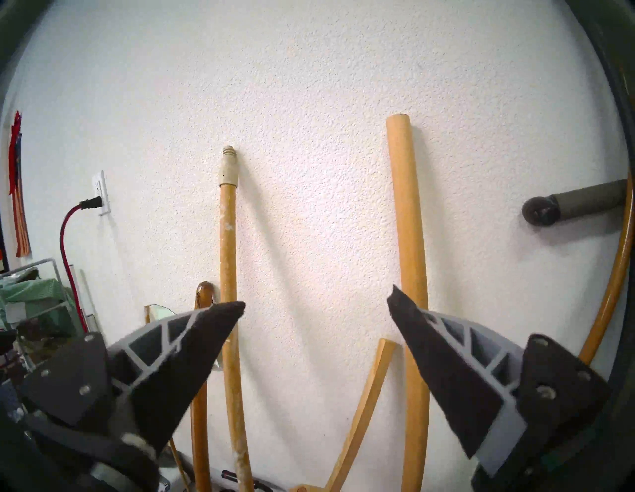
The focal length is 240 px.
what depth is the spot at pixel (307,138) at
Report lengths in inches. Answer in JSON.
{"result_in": 14.0}
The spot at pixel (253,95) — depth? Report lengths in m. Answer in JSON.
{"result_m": 0.371}
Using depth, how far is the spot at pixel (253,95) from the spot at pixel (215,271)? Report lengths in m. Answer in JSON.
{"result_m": 0.332}
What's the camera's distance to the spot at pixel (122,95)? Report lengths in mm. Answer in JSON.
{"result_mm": 477}
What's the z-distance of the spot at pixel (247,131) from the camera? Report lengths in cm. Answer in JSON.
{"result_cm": 38.8}
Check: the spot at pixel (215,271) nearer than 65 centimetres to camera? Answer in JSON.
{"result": true}
